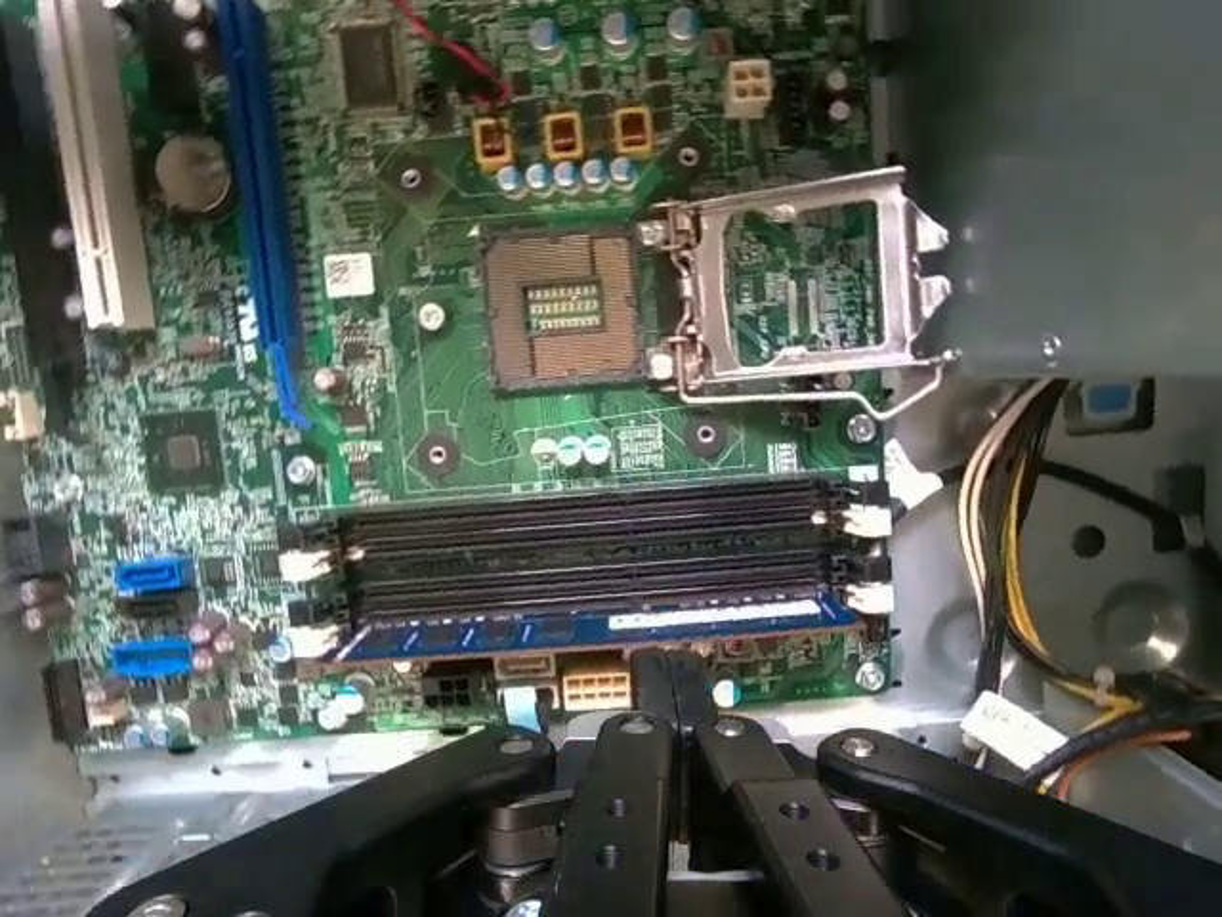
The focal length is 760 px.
Prompt: Which has less clearance from the photo's bottom edge, the CPU socket or the ram?
Response: the ram

Prompt: Measuring in pixels up from the bottom edge of the photo, is the ram at a lesser height than the CPU socket?
Response: yes

